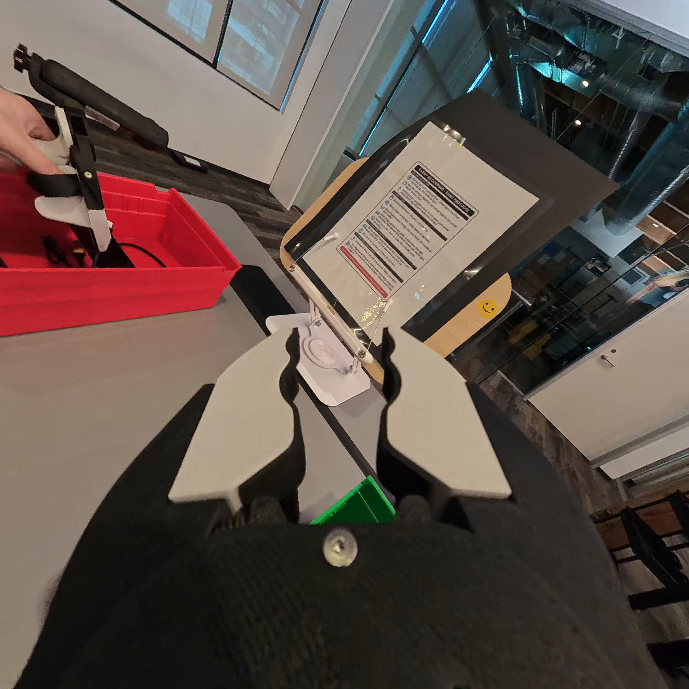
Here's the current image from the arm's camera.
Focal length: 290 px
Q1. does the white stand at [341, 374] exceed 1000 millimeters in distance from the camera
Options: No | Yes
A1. No

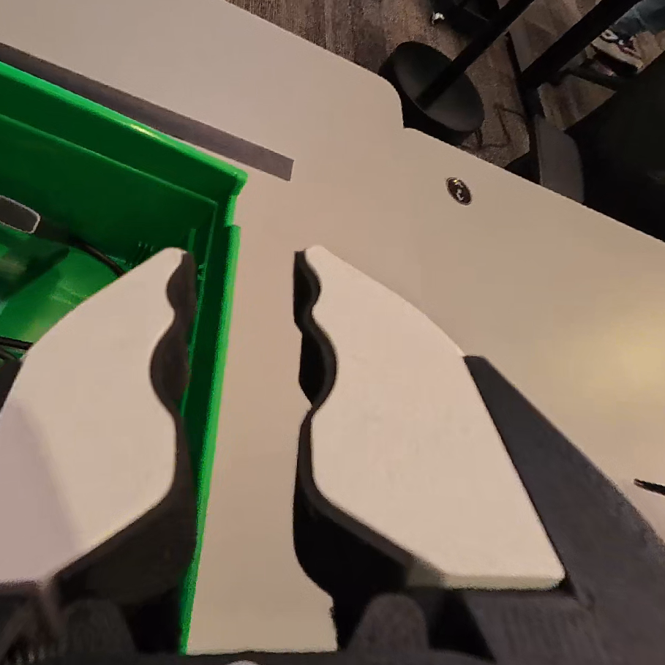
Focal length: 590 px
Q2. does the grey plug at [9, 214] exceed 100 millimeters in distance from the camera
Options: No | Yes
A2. Yes

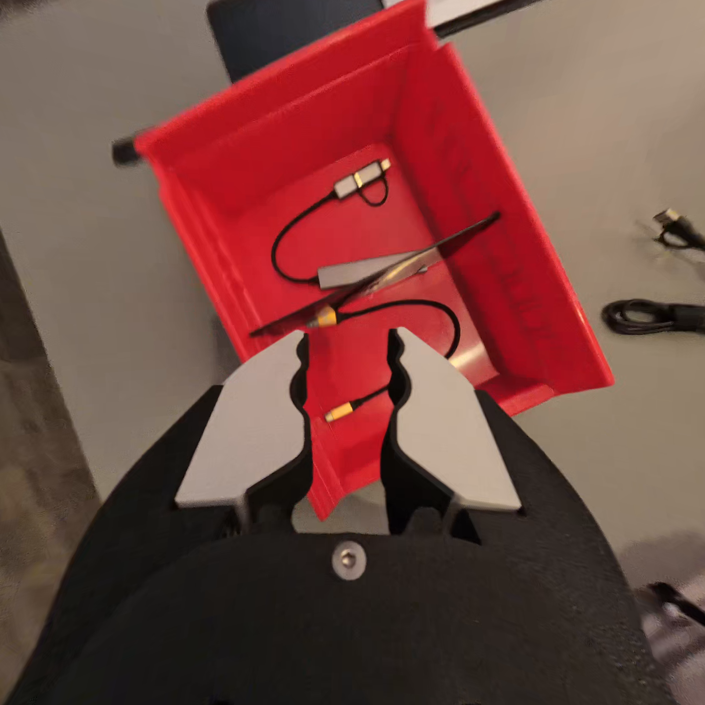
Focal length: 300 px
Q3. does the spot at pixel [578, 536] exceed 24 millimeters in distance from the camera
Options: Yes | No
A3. Yes

